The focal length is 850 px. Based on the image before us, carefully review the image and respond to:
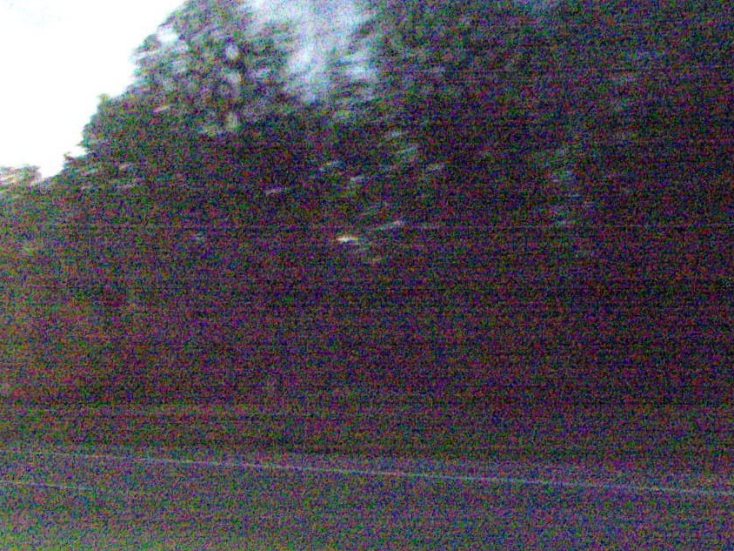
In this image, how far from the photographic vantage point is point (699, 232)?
3272 centimetres

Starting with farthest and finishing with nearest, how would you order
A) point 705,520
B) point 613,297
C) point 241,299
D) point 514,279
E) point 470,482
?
point 613,297, point 241,299, point 514,279, point 470,482, point 705,520

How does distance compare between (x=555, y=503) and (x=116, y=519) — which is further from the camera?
(x=555, y=503)

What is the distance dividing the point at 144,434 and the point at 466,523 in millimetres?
15260

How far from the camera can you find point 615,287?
1885 inches

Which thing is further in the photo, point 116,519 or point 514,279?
point 514,279

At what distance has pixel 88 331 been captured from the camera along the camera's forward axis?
151 feet

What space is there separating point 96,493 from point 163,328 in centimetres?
3374

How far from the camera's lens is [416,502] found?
35.1 feet

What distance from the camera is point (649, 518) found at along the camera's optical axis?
9.23 metres

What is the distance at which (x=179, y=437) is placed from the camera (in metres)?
22.2

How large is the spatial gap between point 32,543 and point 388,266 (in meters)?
29.9

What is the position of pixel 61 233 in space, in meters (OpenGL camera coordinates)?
(-20.37, 2.55, -58.39)

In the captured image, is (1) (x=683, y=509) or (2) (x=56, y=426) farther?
(2) (x=56, y=426)

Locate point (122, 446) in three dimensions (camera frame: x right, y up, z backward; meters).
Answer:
(-6.06, -4.06, -21.04)

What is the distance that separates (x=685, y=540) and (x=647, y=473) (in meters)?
6.10

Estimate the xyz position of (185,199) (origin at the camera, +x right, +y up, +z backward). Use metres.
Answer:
(-9.75, 3.85, -47.18)

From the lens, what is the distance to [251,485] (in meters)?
12.7

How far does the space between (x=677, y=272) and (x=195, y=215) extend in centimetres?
3318

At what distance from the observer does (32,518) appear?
31.5 ft

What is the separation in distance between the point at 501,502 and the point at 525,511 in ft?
2.26

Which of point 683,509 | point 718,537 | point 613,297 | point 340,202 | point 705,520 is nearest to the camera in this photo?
point 718,537

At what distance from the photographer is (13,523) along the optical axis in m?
9.37
